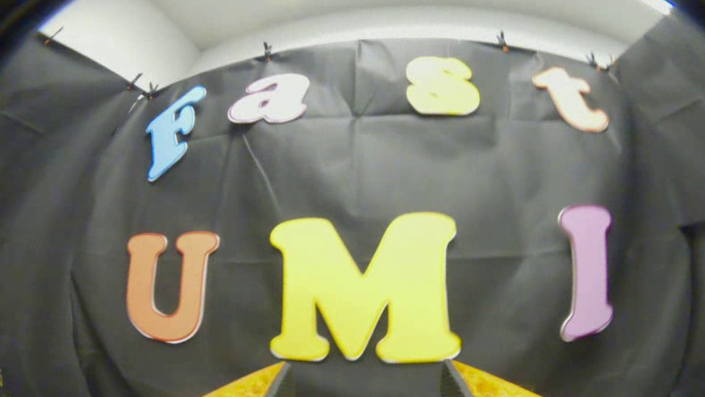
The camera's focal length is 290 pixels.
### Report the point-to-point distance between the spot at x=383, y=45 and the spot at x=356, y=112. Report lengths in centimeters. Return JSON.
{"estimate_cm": 32}

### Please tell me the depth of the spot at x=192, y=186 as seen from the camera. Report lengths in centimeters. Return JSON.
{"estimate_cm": 67}

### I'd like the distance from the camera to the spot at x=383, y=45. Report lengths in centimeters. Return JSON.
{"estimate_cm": 76}

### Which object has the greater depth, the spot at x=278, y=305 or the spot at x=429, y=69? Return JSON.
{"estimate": "spot at x=429, y=69"}

